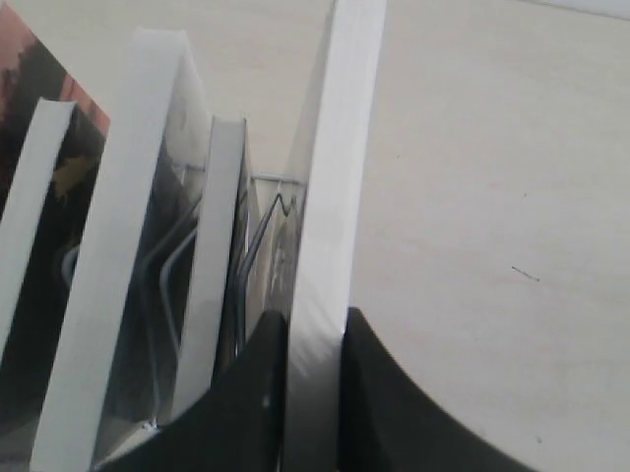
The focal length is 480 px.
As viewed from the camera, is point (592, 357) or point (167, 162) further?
point (592, 357)

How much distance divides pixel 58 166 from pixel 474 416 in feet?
1.022

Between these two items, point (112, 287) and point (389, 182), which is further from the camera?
point (389, 182)

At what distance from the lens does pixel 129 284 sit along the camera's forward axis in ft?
0.502

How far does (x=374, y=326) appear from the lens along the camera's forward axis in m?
0.356

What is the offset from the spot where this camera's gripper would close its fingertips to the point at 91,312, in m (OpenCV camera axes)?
(-0.067, -0.002, 0.029)

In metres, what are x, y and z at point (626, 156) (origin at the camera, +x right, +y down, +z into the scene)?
(0.250, -0.047, 0.391)

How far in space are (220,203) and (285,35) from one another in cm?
28.6

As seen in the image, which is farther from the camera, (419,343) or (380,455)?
(419,343)

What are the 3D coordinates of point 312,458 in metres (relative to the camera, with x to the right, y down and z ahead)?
(0.000, 0.046, 0.092)

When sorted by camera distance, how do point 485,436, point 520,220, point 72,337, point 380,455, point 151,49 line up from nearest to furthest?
point 380,455 < point 72,337 < point 151,49 < point 485,436 < point 520,220

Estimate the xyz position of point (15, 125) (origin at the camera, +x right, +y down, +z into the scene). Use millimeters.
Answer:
(-119, -36, 196)

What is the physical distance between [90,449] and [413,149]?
1.012 feet

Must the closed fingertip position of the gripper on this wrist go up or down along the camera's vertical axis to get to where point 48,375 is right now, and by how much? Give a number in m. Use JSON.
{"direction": "down", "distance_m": 0.027}

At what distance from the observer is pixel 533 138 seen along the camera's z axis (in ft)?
1.284

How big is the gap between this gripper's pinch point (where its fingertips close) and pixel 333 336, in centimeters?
2.4

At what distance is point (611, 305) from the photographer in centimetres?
36.4

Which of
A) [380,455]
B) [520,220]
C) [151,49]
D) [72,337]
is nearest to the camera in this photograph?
[380,455]

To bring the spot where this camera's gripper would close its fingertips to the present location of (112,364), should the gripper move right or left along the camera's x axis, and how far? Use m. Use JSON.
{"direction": "left", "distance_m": 0.060}

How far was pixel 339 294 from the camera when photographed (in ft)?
0.326

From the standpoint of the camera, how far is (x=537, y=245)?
1.221ft

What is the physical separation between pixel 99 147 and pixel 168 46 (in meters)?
0.049

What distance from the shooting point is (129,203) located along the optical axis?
0.156 m

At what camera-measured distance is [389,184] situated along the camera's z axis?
0.380m

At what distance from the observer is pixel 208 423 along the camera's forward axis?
0.070 metres

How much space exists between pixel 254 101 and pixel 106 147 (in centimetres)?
24.4

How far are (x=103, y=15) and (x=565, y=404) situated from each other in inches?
18.33
